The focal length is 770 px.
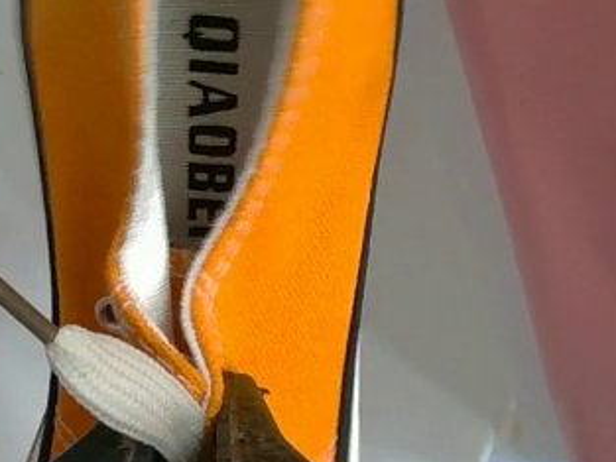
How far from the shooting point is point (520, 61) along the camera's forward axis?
180mm

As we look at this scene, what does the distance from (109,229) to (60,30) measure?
37mm

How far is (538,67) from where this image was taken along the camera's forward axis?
0.179 m

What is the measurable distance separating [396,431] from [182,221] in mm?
194

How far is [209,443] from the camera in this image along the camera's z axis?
0.369 ft

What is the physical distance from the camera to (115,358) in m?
0.113

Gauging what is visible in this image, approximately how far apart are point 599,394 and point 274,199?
160 millimetres

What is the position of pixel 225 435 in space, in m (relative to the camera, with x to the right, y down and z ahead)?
(-0.012, 0.029, 0.106)

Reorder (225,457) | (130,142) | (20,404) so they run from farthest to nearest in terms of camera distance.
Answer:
(20,404), (130,142), (225,457)

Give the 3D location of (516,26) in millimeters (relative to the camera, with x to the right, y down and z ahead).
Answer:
(44, -43, 174)

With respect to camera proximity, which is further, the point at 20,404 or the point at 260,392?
the point at 20,404

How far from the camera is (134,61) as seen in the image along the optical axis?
0.138 meters

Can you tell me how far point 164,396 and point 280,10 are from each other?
7.3 cm

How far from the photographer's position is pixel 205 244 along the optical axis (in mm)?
133

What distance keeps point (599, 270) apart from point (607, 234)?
0.014 metres

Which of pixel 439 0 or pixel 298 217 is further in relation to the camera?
pixel 439 0

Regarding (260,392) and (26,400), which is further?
(26,400)

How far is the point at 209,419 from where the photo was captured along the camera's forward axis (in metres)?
0.115

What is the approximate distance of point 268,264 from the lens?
0.458 ft

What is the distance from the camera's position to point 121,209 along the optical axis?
137 millimetres

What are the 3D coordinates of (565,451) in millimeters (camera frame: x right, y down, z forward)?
(95, 82, 288)

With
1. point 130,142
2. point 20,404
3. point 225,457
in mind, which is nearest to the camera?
point 225,457

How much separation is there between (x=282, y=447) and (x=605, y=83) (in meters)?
0.116
